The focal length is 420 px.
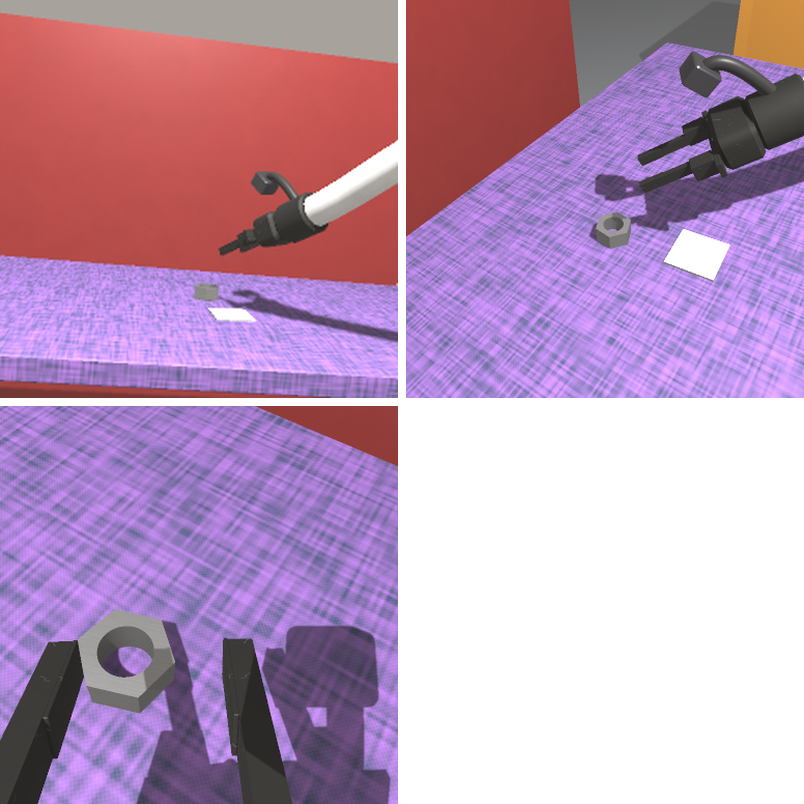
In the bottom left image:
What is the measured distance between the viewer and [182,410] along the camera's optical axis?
315 millimetres

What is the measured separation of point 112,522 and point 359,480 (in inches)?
6.58

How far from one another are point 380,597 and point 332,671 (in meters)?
0.058

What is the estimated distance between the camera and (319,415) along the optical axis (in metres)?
0.602

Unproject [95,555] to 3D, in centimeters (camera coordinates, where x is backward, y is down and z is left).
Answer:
(-23.6, -2.8, 5.8)

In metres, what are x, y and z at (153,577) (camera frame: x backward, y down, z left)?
(-0.231, -0.015, 0.025)

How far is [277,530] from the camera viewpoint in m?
0.257

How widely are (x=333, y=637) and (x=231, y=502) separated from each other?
10.5 centimetres

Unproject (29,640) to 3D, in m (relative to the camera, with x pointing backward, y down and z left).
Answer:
(-0.205, 0.017, 0.083)

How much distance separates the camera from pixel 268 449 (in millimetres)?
298

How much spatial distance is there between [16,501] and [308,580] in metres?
0.179

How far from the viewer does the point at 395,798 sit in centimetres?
18.1

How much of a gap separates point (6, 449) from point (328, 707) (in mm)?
252

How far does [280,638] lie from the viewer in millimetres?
217

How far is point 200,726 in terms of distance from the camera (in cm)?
19.0

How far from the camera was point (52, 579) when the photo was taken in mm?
225

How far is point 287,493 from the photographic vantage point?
0.905ft
